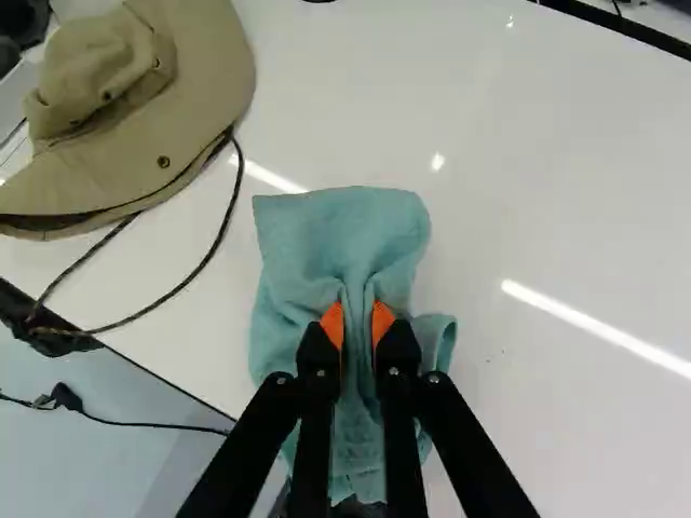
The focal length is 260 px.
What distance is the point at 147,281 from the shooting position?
228mm

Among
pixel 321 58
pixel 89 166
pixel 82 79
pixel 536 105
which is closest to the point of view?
pixel 82 79

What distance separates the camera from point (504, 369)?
20.5 centimetres

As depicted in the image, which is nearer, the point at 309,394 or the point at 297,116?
the point at 309,394

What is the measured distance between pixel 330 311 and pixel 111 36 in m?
0.326

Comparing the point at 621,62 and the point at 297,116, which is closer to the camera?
the point at 297,116

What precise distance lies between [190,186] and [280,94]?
0.143 meters

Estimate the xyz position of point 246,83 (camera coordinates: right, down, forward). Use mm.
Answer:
(-119, -205, 282)

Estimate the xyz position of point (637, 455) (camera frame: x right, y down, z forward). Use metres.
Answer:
(0.216, 0.144, 0.185)

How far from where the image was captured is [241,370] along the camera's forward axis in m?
0.207

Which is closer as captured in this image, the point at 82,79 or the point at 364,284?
the point at 364,284

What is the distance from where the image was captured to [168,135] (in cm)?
25.3

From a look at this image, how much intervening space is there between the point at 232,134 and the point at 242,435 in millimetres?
285

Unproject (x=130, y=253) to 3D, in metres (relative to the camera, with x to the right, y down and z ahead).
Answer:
(-0.208, -0.014, 0.236)

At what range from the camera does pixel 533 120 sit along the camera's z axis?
0.903 feet

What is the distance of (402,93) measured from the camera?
0.942ft

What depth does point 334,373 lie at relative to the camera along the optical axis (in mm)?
113

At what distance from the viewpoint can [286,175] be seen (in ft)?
0.847

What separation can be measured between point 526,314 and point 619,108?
277 mm

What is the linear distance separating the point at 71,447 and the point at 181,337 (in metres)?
1.184

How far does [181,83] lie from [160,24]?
0.060 metres

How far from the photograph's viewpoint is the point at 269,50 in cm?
30.9

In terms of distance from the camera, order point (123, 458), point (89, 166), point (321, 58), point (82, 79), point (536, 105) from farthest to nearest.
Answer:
1. point (123, 458)
2. point (321, 58)
3. point (536, 105)
4. point (89, 166)
5. point (82, 79)
